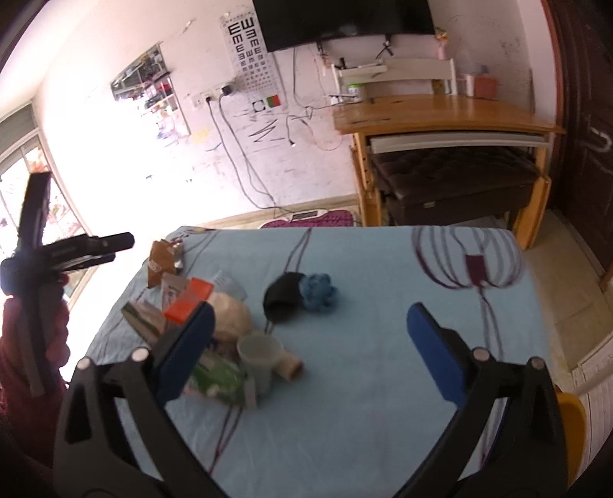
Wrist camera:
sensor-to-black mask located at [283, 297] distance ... 22.3 cm
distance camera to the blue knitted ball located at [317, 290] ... 21.0 cm
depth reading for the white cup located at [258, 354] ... 16.5 cm
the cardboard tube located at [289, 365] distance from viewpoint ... 16.4 cm
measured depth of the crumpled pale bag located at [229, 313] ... 18.7 cm
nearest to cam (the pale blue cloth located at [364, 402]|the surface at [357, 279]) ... the pale blue cloth located at [364, 402]
